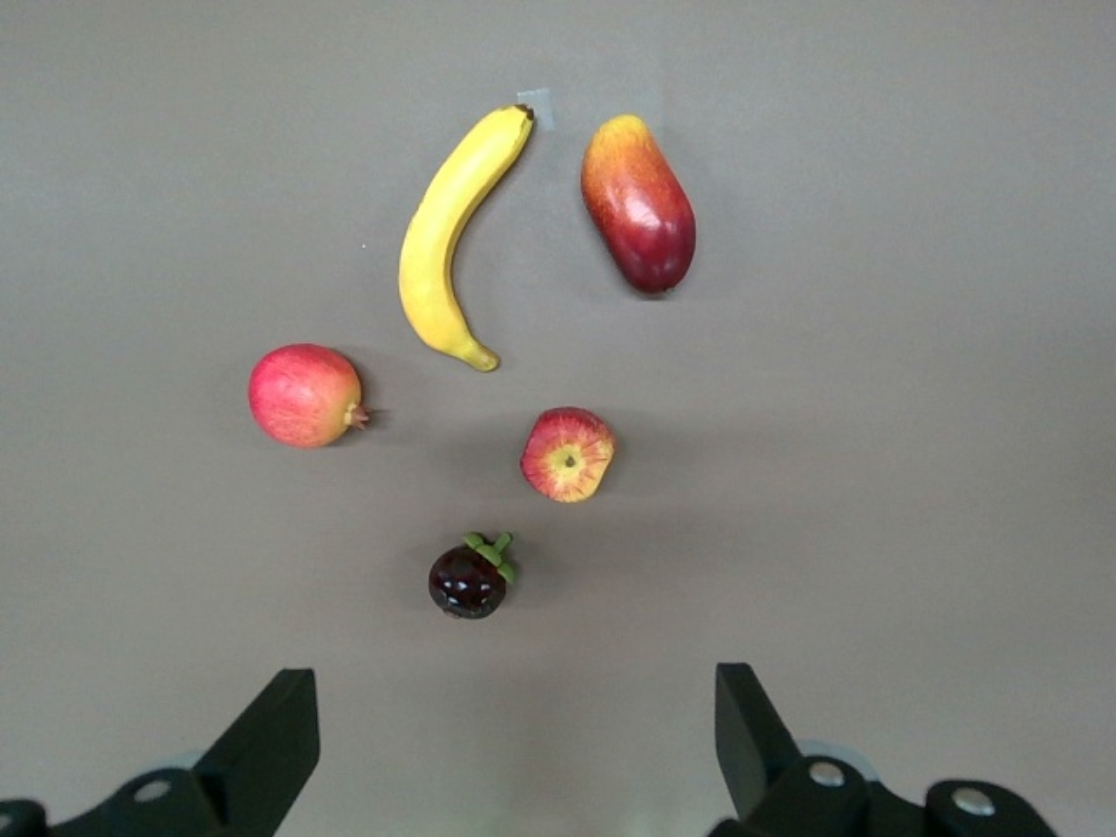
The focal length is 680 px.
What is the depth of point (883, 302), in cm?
50.9
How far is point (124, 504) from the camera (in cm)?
57.1
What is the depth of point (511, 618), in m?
0.581
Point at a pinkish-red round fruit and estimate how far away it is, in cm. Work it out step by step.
Position in the image: (304, 384)
Opposite edges: (250, 409), (358, 382)
Size in pixels = √((358 - 250)² + (409 - 382)²) = 111 px
Physical size ≈ 7.7 cm
Depth = focal length × physical size / size in pixels = 680 × 7.7 / 111 = 47.2 cm
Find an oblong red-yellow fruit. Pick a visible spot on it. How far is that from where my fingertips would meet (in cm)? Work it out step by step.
Where the fingertips would meet: pixel (521, 681), depth ≈ 16.4 cm
Oblong red-yellow fruit: pixel (637, 204), depth ≈ 44.8 cm
Forward = object depth - fingertip depth = 44.8 - 16.4 = 28.4 cm
Right of the fingertips ≈ 5.9 cm
Down from the fingertips ≈ -20.9 cm
Total distance = √(forward² + right² + down²) = √(28.4² + 5.9² + (-20.9)²) = 35.8 cm
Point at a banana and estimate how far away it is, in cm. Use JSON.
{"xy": [494, 143], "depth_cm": 46.5}
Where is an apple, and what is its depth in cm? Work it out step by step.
Position in the image: (567, 452)
Opposite edges: (545, 495), (588, 409)
Size in pixels = √((588 - 545)² + (495 - 409)²) = 96 px
Physical size ≈ 7.0 cm
Depth = focal length × physical size / size in pixels = 680 × 7.0 / 96 = 49.6 cm
